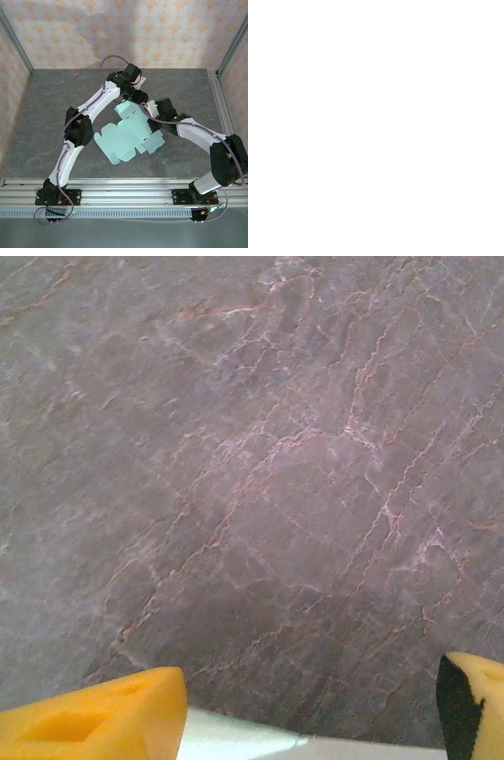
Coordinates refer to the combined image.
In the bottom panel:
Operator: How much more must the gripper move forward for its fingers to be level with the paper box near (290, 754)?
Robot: The paper box near (290, 754) is 6.3 centimeters ahead.
